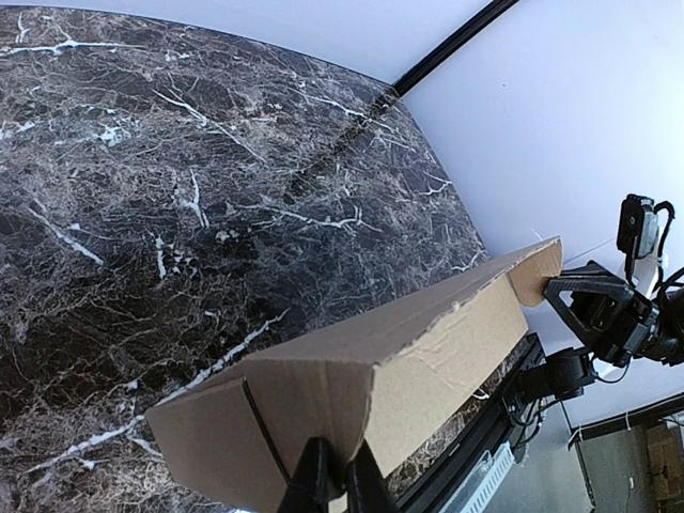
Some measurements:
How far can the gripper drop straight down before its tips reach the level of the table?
209 millimetres

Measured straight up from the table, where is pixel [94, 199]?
0 millimetres

